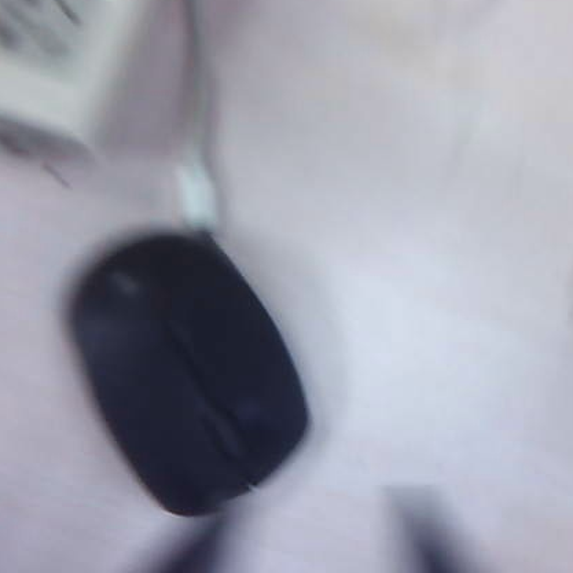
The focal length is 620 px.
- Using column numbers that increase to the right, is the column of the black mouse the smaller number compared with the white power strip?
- No.
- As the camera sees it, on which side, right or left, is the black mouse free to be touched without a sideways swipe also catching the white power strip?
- Right.
